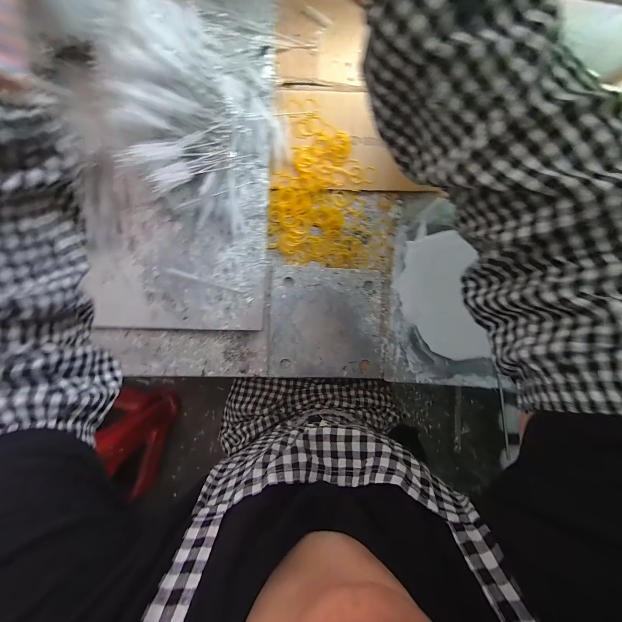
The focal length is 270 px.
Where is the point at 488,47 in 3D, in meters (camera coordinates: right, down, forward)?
(0.093, -0.138, 0.143)

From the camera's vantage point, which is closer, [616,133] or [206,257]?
[616,133]

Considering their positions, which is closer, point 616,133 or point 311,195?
point 616,133

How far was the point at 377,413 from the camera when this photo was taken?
0.516 meters

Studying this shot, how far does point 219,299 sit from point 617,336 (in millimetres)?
435

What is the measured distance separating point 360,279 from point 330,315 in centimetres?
8.2

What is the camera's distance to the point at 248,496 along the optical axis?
23.0 cm

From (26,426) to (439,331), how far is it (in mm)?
666

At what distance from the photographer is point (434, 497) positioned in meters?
0.226

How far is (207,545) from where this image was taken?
199 mm

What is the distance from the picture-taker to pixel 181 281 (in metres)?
0.439

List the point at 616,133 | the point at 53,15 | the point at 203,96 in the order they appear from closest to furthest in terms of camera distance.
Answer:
the point at 616,133 → the point at 53,15 → the point at 203,96

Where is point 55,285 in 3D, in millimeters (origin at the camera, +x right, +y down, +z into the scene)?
(-202, -20, 216)

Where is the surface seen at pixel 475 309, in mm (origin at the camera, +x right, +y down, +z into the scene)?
(142, -1, 235)

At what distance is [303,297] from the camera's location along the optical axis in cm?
47.1

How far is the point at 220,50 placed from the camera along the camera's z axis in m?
0.399

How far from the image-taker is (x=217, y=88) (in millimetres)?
379

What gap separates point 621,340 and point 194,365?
0.481 meters

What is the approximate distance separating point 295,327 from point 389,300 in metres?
0.175

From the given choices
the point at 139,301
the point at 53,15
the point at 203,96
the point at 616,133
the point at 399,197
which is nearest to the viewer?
the point at 616,133

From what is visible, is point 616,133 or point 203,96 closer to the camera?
point 616,133

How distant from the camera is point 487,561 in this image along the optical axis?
0.569ft

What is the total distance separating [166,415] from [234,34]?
3.433 feet
